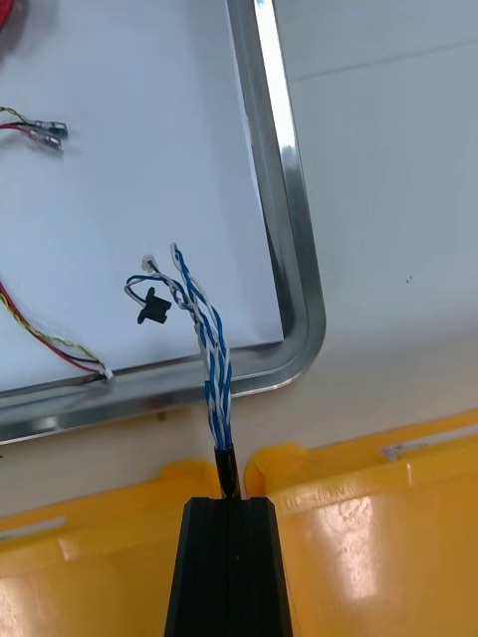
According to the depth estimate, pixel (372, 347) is 27 cm from the camera.
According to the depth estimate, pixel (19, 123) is 23 cm from the camera.
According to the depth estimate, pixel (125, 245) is 25 cm from the camera.
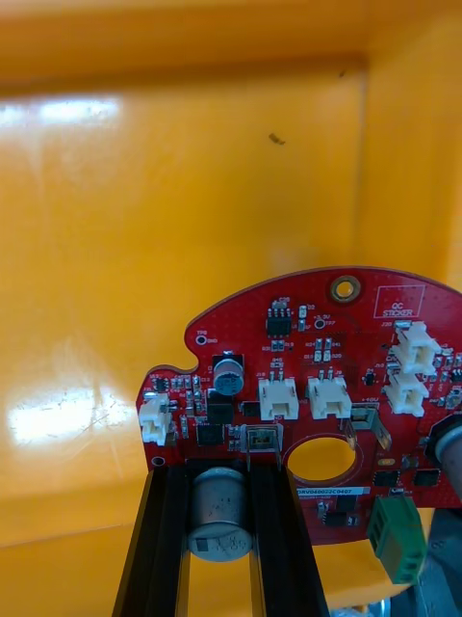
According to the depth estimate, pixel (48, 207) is 17 cm from the camera.
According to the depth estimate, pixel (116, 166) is 17 cm from the camera.
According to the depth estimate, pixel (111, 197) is 17 cm from the camera.
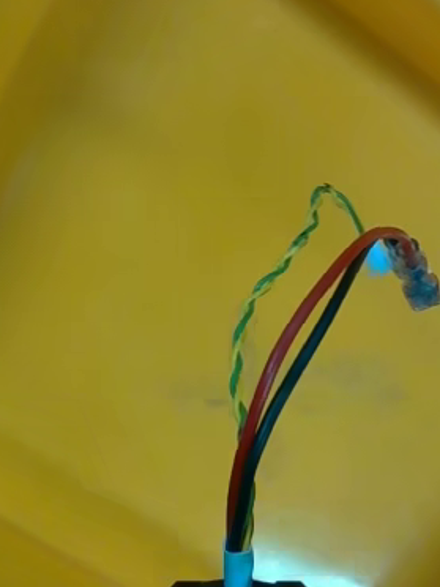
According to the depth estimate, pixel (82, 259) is 25 cm from the camera.
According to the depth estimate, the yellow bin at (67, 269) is 25 cm from the camera.
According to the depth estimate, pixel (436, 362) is 26 cm from the camera.
